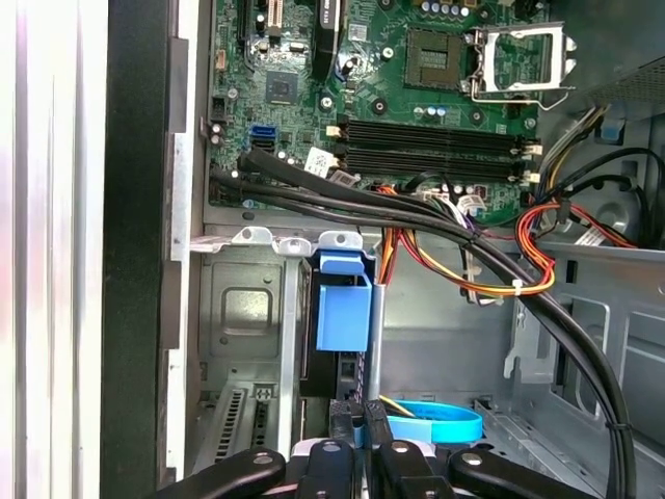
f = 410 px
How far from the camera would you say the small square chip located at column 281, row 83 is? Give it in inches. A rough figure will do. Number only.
11
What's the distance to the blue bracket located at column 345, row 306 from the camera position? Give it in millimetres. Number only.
164
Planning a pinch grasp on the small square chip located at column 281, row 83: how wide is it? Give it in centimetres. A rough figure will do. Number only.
2
